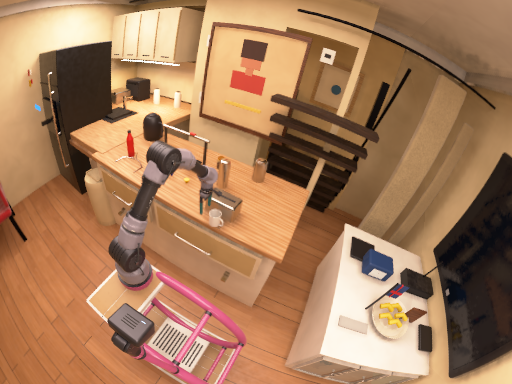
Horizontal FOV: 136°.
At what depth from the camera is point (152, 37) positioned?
209.3 cm

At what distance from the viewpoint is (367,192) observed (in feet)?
9.857

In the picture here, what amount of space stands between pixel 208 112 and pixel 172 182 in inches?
45.44

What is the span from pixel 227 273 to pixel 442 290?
67.86 inches

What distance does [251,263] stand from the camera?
4.550ft

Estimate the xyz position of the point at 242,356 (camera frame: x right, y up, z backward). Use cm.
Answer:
(-11.4, -138.9, -145.2)

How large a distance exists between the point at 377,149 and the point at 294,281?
6.749ft

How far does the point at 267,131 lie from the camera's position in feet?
7.278

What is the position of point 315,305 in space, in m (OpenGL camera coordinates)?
(0.517, -0.987, -1.650)

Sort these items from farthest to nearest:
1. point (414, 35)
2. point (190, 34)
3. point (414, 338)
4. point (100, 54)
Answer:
point (190, 34) → point (100, 54) → point (414, 35) → point (414, 338)

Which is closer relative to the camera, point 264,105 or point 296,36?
point 296,36

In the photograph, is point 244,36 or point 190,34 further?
point 190,34

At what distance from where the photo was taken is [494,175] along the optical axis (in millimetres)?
881

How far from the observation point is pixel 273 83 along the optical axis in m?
1.919

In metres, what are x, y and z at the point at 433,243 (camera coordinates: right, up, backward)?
(1.773, -0.514, -1.601)

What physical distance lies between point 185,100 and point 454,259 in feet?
12.748

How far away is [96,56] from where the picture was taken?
1.690 meters

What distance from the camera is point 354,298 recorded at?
1.298 metres

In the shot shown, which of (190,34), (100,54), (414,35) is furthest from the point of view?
(190,34)

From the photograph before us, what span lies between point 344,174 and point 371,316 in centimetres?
156.1

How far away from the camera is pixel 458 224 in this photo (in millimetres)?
1201

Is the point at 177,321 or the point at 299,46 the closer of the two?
the point at 177,321

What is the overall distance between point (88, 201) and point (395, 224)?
14.176 ft
